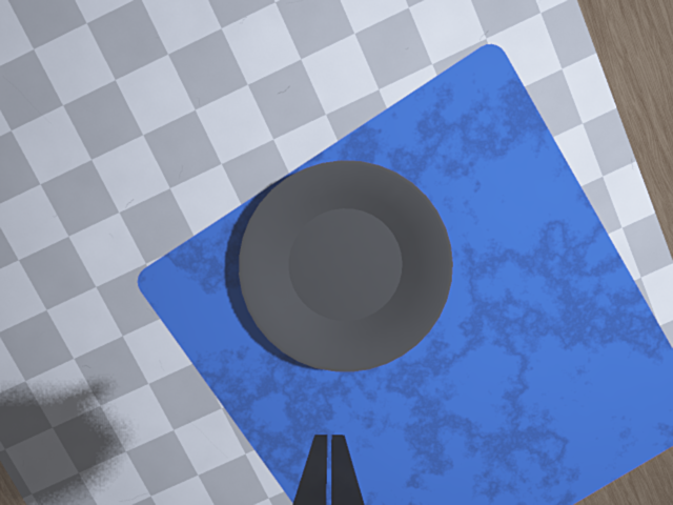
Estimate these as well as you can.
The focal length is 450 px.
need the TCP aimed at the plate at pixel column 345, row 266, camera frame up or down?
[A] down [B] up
B
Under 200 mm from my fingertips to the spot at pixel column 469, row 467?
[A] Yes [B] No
B
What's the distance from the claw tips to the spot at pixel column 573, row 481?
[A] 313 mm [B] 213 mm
A
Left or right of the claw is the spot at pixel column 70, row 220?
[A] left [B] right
A
